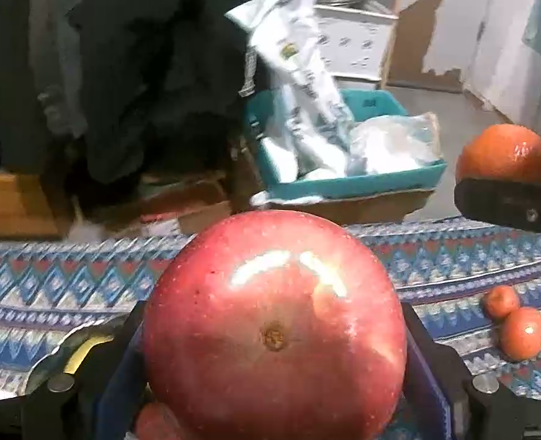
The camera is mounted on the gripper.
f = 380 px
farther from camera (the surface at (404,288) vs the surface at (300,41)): surface at (300,41)
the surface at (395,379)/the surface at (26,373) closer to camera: surface at (395,379)
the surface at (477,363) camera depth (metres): 0.382
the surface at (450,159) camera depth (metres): 1.352
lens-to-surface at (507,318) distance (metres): 0.392
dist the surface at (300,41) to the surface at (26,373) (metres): 0.661
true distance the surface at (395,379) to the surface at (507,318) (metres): 0.415
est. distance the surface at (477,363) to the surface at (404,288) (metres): 0.135
